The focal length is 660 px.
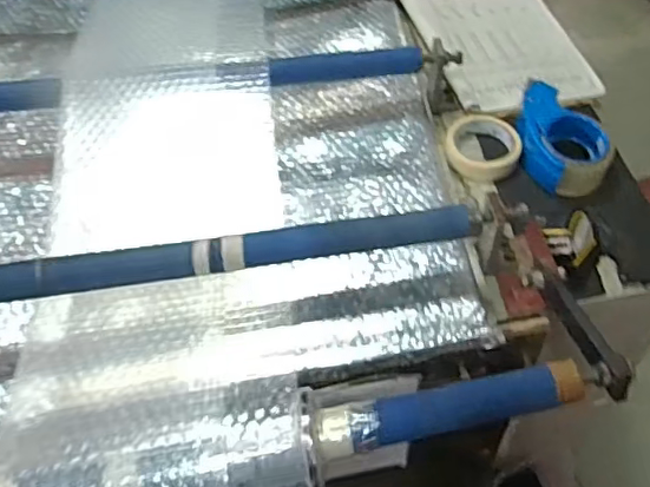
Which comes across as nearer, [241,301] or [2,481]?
[2,481]

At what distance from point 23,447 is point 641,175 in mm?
1872

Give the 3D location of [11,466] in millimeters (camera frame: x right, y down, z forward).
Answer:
(-224, 160, 547)

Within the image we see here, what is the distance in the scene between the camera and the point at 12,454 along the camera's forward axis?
55.1 cm

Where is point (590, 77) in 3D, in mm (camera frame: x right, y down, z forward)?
(392, -245, 902)

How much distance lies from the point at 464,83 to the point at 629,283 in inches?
13.79

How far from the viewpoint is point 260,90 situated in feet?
2.554

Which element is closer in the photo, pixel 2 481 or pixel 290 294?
pixel 2 481

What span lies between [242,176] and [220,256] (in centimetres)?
11.8

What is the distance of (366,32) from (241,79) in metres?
0.272

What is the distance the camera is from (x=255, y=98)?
30.34 inches

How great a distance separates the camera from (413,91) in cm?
89.6

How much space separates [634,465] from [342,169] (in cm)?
95.2

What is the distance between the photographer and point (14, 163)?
2.883ft

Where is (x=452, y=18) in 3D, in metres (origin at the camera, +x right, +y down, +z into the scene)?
(0.208, -0.364, 1.008)

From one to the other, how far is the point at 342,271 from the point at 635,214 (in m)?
0.350

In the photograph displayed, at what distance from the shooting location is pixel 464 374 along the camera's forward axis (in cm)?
73.3

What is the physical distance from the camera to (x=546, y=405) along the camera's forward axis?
549 millimetres

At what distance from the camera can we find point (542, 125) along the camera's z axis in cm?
78.5

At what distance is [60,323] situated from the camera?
728 millimetres
